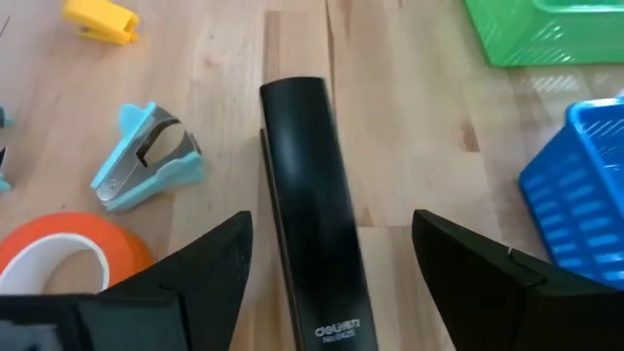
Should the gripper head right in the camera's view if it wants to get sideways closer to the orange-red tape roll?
No
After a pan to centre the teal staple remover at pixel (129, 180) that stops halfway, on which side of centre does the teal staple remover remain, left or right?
Left
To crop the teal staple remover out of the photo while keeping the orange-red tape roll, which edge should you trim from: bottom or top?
Top
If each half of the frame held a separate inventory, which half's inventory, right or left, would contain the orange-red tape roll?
Left
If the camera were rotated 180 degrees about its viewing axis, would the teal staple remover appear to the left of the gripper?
No
